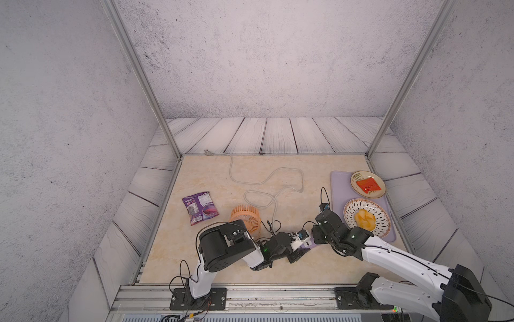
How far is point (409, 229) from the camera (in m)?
0.947
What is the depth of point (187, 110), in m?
1.045
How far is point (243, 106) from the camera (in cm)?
102.8
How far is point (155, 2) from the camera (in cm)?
71.8
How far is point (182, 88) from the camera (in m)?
0.956
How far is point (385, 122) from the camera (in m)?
1.072
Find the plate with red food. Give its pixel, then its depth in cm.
(367, 184), 105.9 cm
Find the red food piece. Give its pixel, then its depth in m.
(368, 185), 1.059 m
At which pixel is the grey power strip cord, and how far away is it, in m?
(254, 196), 1.045 m
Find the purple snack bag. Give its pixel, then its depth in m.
(201, 207), 0.971 m
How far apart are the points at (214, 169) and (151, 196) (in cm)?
34.5
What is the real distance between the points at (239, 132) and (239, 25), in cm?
51.4
